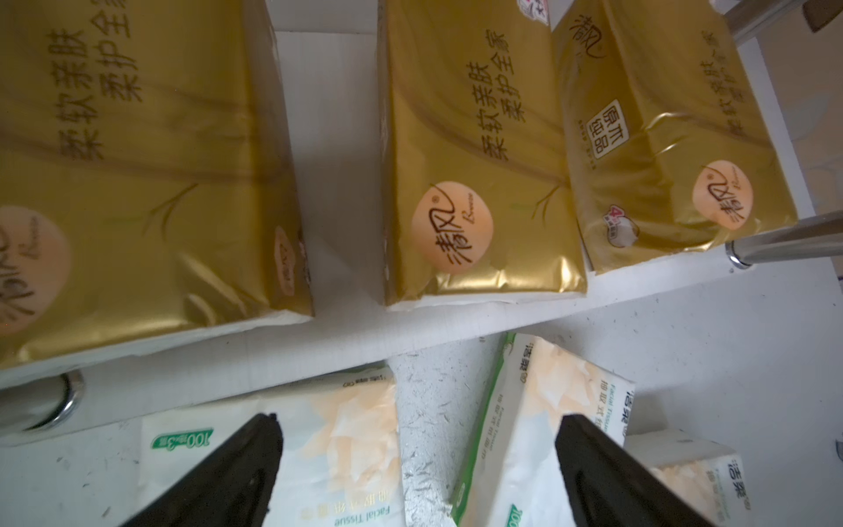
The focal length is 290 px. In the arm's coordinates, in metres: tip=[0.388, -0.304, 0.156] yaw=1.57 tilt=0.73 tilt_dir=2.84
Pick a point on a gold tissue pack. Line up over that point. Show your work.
Gold tissue pack: at (150, 227)
Spot straight below the gripper: (383, 384)
Offset right in the image ~ -0.080 m
Offset up in the image ~ 0.057 m
Image right, in the arm's axes = (cos(yaw), sin(yaw)) = (cos(1.57), sin(1.57)) = (0.001, 1.000)
Image up, in the arm's axes = (-sin(yaw), cos(yaw)) = (-1.000, 0.001)
Move = offset right * image right + offset up * image up = -0.080 * (0.001, 1.000) + 0.057 * (-1.000, 0.001) = (-0.057, -0.080) m
Target = tip + move = (0.388, -0.304) + (-0.057, -0.080) = (0.331, -0.384) m
Length of the move = sqrt((-0.057)**2 + (-0.080)**2) = 0.098 m
Already lined up (within 0.02 m)? 0.098 >= 0.02, so no
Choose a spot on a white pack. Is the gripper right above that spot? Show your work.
White pack: at (549, 385)
Spot straight below the gripper: (383, 384)
Offset right in the image ~ 0.112 m
Offset up in the image ~ -0.004 m
Image right, in the arm's axes = (cos(yaw), sin(yaw)) = (cos(1.57), sin(1.57)) = (0.001, 1.000)
Image up, in the arm's axes = (-sin(yaw), cos(yaw)) = (-1.000, 0.001)
Move = offset right * image right + offset up * image up = 0.112 * (0.001, 1.000) + (-0.004) * (-1.000, 0.001) = (0.004, 0.112) m
Target = tip + move = (0.388, -0.304) + (0.004, 0.112) = (0.392, -0.192) m
Length of the move = sqrt(0.004**2 + 0.112**2) = 0.112 m
Lined up (within 0.02 m)? 0.112 >= 0.02, so no
